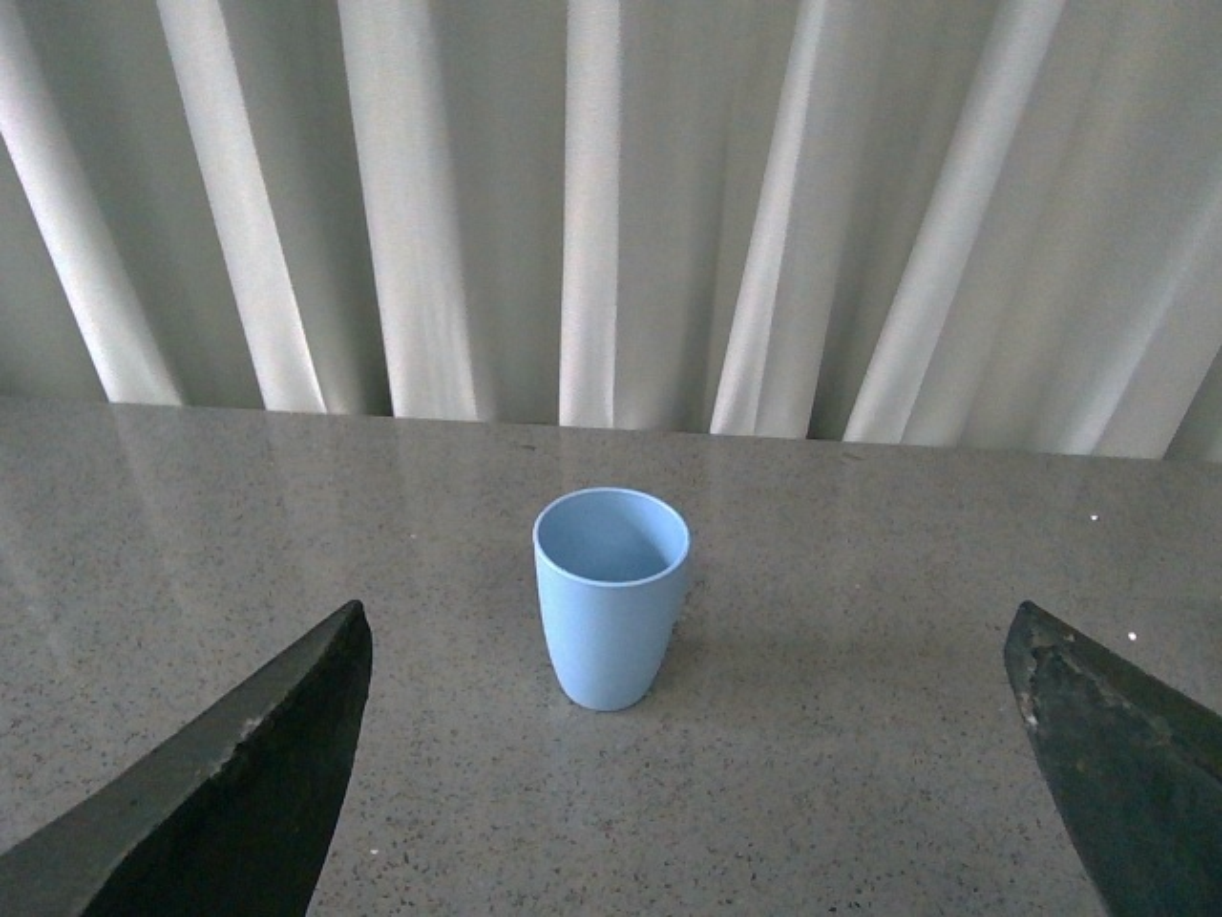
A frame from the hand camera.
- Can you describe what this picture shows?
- A plain light blue cup stands on a speckled grey surface in front of a pale curtain, with two dark gripper fingers at the lower edges of the view.
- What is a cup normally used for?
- A cup is normally used for holding drinks.
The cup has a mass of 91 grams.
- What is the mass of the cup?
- 91 grams
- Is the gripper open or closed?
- The gripper is open, with its two fingers wide apart.
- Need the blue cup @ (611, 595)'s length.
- About 12.0 centimeters.
